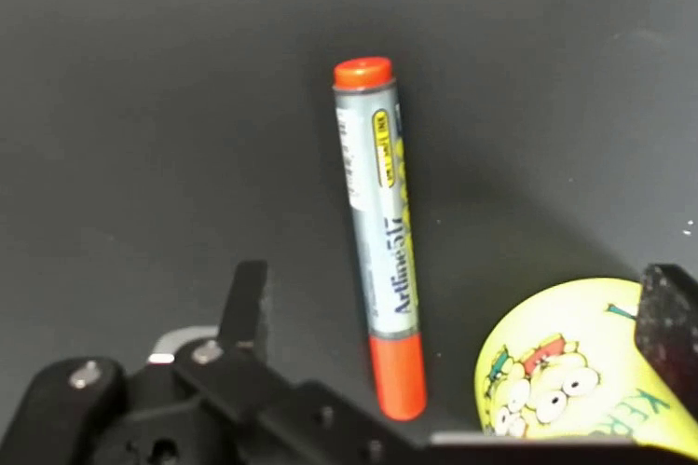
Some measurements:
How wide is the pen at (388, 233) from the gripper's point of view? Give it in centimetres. The pen at (388, 233): about 1.8 cm.
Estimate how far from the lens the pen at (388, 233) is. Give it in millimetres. Close to 219 mm.
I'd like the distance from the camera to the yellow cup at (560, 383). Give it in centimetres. Close to 20.2 cm.
